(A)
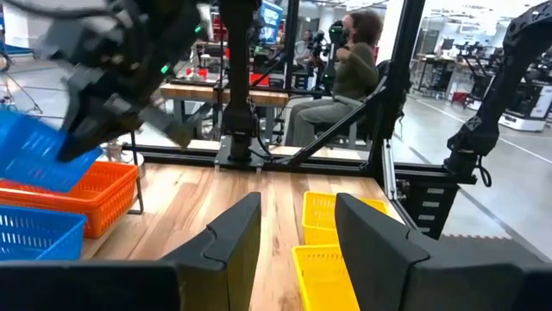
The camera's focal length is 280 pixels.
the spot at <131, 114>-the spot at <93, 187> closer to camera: The spot at <131, 114>
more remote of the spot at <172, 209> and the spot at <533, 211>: The spot at <533, 211>
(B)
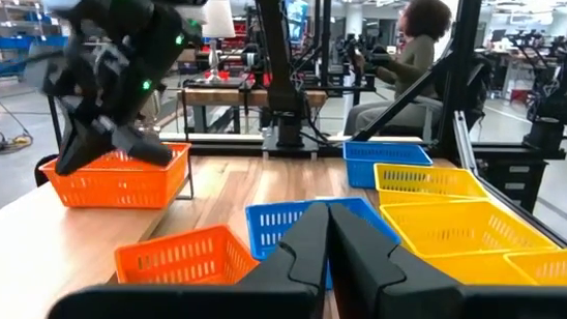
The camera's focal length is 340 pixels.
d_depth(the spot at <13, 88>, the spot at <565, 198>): 243 cm
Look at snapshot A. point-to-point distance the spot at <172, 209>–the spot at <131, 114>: 33 cm
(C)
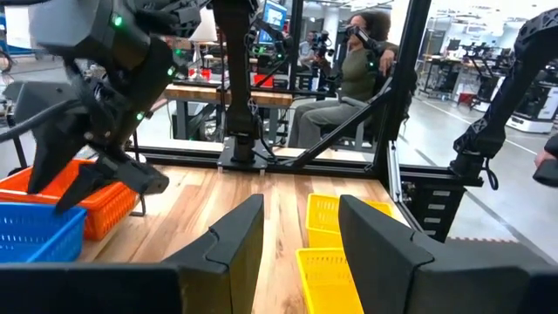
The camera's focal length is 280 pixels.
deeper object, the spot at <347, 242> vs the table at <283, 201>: The table at <283, 201>
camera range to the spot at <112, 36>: 23 cm
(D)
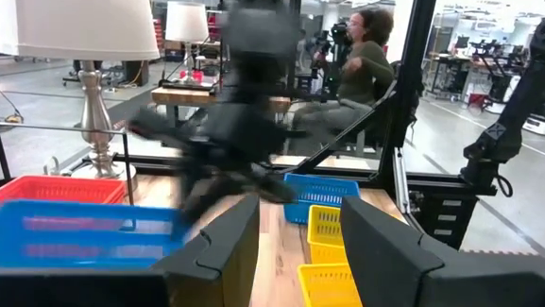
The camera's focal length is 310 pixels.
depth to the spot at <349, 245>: 9 cm
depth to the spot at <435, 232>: 80 cm
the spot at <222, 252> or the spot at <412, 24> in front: The spot at <222, 252>
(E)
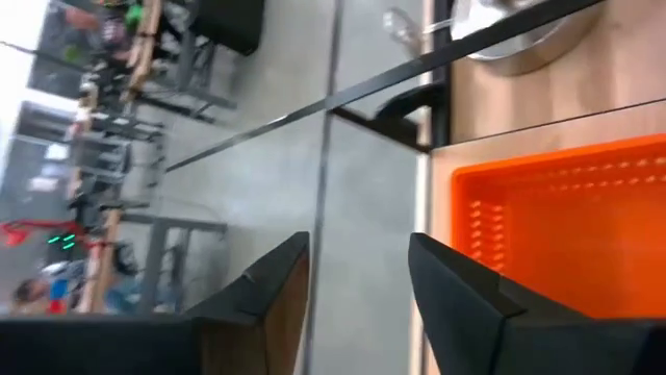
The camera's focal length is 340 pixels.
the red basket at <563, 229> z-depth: 23 cm
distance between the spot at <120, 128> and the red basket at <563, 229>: 447 cm
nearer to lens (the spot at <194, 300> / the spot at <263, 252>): The spot at <263, 252>
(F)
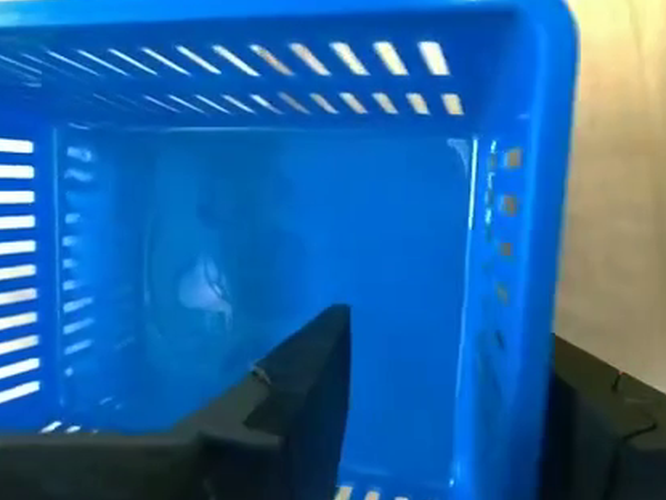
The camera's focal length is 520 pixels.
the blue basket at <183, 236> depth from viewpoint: 16 cm
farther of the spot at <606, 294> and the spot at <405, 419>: The spot at <405, 419>
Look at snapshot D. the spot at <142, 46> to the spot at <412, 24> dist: 54 cm
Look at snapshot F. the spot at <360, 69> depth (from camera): 9 cm
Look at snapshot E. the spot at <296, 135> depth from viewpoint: 215 cm
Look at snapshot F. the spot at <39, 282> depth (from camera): 17 cm
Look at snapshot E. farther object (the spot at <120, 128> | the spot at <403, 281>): The spot at <120, 128>
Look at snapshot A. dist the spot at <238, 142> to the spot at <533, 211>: 315 cm
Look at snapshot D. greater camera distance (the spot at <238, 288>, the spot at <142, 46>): The spot at <142, 46>
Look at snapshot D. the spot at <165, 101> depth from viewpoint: 181 cm
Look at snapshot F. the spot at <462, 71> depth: 8 cm
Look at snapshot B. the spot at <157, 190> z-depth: 44 cm
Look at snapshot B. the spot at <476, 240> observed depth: 44 cm
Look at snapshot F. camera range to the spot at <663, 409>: 6 cm
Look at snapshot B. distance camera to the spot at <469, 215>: 44 cm
